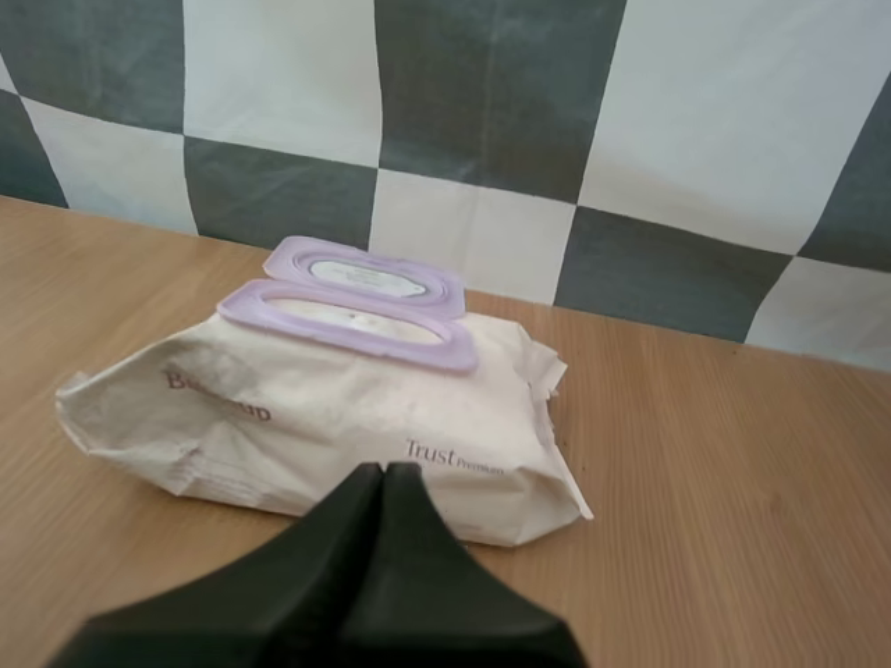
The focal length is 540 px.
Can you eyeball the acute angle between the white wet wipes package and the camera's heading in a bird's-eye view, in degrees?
about 80 deg
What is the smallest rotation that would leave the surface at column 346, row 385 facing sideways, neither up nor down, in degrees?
about 69 deg
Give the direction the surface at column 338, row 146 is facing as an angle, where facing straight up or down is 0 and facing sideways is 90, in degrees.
about 84 deg
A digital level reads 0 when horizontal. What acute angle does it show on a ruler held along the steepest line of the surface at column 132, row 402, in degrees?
about 87 deg
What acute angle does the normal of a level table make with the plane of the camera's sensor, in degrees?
about 34 deg
